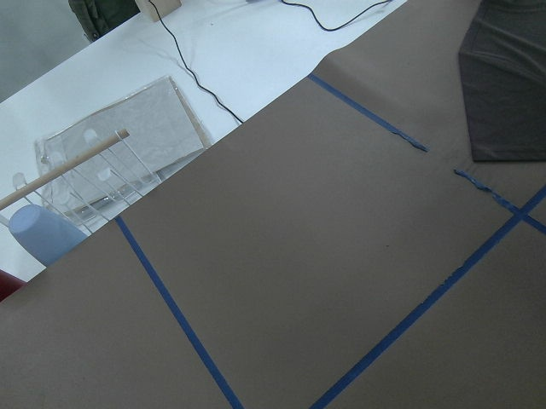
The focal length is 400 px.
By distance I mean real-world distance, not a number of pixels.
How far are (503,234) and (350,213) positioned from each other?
0.185 m

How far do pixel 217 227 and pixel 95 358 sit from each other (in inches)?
9.01

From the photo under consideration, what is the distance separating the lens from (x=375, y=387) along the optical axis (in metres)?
0.421

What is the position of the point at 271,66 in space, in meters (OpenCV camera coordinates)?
(-0.004, -0.314, 0.888)

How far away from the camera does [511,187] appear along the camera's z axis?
0.505 metres

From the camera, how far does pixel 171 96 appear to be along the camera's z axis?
0.888 metres

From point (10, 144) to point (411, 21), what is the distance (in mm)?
924

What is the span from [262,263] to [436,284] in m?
0.214

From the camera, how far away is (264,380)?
0.449 m

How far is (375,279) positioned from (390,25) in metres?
0.482

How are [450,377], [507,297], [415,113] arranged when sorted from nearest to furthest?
1. [450,377]
2. [507,297]
3. [415,113]

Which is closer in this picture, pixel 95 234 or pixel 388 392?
pixel 388 392

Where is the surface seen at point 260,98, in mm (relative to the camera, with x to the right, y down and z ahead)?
(-27, -230, 841)

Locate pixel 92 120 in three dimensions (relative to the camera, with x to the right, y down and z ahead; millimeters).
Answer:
(-413, -197, 905)

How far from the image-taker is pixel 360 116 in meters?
0.619

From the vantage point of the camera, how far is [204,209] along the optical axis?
0.591m

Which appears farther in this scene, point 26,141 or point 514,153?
point 26,141

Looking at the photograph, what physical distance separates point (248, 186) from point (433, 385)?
1.149 feet

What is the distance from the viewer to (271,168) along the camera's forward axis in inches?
23.76

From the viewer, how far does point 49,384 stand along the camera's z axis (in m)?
0.500

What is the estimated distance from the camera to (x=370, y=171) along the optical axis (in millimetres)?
561

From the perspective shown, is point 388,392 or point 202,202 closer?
point 388,392

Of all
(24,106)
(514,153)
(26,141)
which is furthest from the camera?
(24,106)
